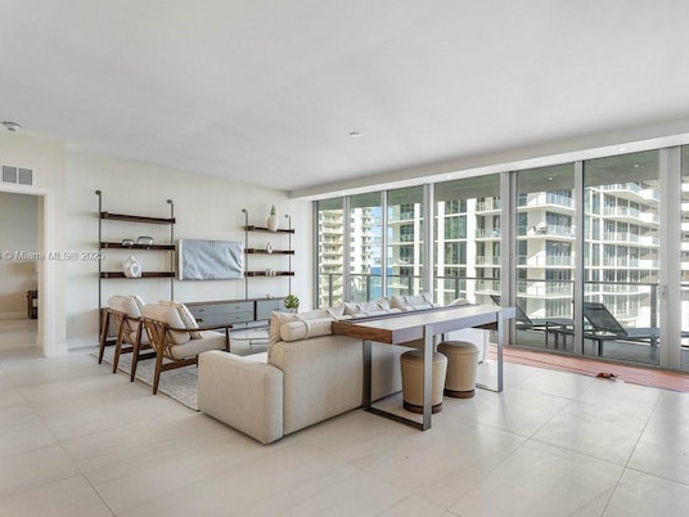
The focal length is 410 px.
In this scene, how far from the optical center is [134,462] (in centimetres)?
261

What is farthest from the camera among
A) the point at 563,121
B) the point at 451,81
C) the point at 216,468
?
the point at 563,121

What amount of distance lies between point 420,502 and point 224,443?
143 centimetres

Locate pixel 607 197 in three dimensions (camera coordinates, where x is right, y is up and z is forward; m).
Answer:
(3.42, 0.79, 5.23)

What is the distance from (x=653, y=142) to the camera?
4427mm

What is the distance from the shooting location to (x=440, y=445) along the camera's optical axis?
2785 mm

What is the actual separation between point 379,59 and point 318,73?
0.54 meters

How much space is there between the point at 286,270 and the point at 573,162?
5.58 m

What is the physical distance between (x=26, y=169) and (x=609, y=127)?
6.86 meters

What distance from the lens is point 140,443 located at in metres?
2.89

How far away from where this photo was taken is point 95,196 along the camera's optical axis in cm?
607

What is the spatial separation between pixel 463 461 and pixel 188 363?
8.93 feet

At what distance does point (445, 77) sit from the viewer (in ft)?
11.0

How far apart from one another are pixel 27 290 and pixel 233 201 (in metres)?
5.37

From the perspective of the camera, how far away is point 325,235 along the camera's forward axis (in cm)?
903

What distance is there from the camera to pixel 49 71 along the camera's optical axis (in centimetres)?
335

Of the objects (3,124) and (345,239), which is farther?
(345,239)

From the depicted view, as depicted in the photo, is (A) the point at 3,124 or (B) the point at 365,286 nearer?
(A) the point at 3,124

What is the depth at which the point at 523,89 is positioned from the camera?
351 cm

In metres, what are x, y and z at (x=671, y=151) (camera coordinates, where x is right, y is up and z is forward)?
(3.79, 1.24, 4.64)

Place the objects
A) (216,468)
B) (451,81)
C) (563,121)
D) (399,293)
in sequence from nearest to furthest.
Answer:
(216,468) < (451,81) < (563,121) < (399,293)

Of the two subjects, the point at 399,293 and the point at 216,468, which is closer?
the point at 216,468

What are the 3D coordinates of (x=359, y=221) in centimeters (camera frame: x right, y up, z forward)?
(31, 74, 830)
